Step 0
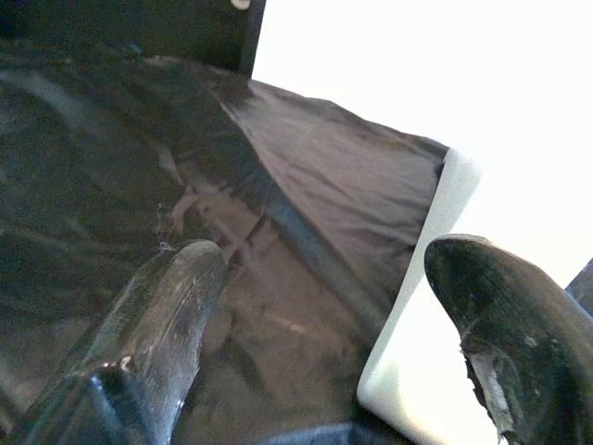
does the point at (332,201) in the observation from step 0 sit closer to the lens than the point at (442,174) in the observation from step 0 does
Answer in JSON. {"estimate": true}
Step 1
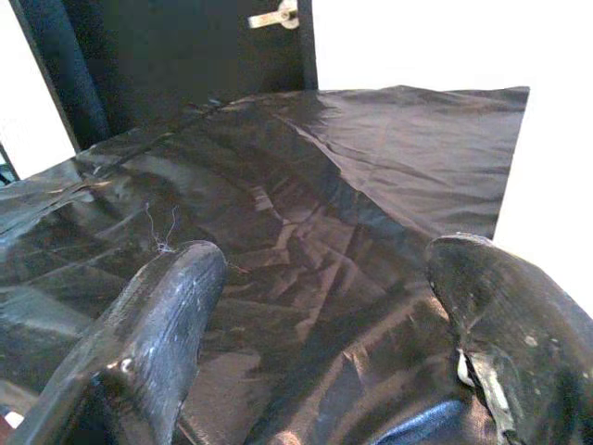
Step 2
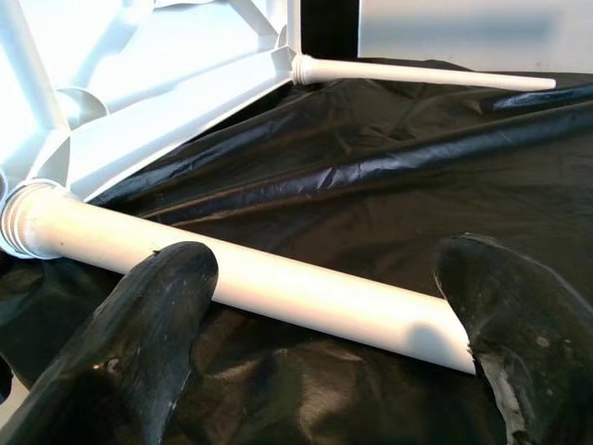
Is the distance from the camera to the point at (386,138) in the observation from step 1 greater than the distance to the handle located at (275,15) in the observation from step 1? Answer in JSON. {"estimate": false}
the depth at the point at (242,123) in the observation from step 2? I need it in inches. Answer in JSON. {"estimate_in": 15.7}
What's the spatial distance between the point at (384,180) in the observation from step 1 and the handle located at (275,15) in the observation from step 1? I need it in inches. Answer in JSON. {"estimate_in": 24.6}
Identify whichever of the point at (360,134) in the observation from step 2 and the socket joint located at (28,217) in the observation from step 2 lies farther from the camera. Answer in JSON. {"estimate": "point at (360,134) in the observation from step 2"}
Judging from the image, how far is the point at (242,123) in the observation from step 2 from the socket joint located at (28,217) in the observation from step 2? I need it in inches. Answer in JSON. {"estimate_in": 9.1}
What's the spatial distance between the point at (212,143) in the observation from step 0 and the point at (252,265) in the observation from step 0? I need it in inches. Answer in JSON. {"estimate_in": 6.6}
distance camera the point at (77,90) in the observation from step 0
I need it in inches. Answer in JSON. {"estimate_in": 15.8}
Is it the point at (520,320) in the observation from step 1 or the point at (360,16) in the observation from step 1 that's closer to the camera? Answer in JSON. {"estimate": "point at (520,320) in the observation from step 1"}
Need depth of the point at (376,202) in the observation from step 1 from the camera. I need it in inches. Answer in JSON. {"estimate_in": 12.1}
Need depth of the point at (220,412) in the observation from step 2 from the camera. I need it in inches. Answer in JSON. {"estimate_in": 6.3}
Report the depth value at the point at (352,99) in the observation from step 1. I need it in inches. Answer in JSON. {"estimate_in": 24.3}
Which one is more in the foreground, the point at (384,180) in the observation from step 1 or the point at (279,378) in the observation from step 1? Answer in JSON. {"estimate": "point at (279,378) in the observation from step 1"}
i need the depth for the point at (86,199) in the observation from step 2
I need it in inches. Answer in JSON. {"estimate_in": 10.8}
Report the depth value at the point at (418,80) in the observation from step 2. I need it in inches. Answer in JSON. {"estimate_in": 20.7}
